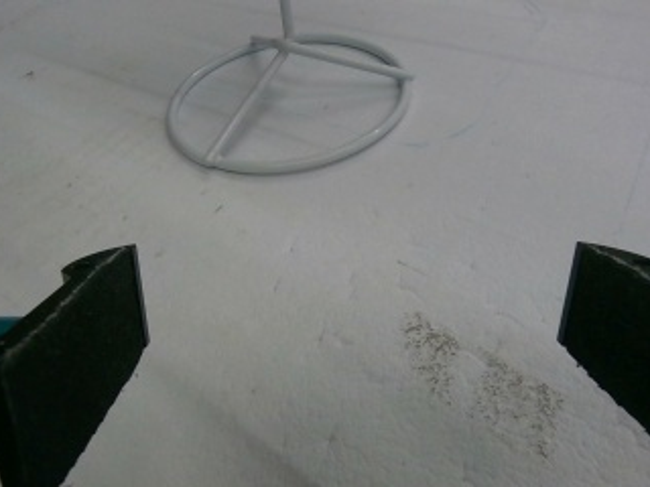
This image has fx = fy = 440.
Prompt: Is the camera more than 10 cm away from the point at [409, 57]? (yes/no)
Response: Yes.

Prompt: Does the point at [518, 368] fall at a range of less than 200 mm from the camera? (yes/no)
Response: Yes.

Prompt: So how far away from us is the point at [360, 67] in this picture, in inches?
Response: Around 9.6 in.

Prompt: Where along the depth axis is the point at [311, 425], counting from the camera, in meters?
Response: Around 0.128 m.

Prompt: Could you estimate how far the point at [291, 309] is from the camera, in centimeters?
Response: Around 15.6 cm.

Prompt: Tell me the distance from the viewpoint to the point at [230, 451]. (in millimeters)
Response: Around 125 mm.

